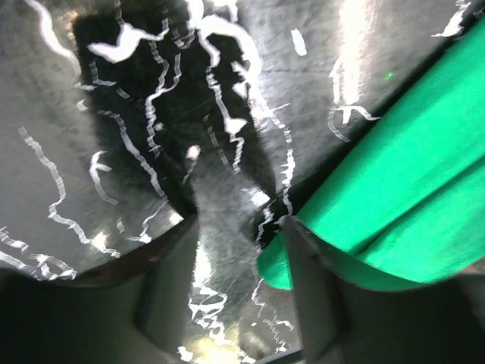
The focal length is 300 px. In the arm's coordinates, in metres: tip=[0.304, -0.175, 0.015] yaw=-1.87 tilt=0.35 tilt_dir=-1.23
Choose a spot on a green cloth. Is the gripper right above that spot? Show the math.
Green cloth: pixel (402, 205)
Where the gripper would land: (235, 212)
Gap right in the picture ≈ 0.102 m
Gap up in the picture ≈ -0.011 m (measured in the arm's xy plane; from this camera angle, the point appears above the landing spot)
Picture right, in the arm's axes = (cos(yaw), sin(yaw)) = (cos(-1.87), sin(-1.87)) = (-0.295, -0.956)
Picture up, in the arm's axes = (-sin(yaw), cos(yaw)) = (0.956, -0.295)
Move = gap right × picture right + gap up × picture up = 0.102 × (-0.295, -0.956) + (-0.011) × (0.956, -0.295) = (-0.041, -0.094) m
New position = tip + move = (0.304, -0.175) + (-0.041, -0.094) = (0.263, -0.269) m
Length of the move = √((-0.041)² + (-0.094)²) = 0.103 m
Lined up (within 0.02 m)? 0.103 ≥ 0.02, so no
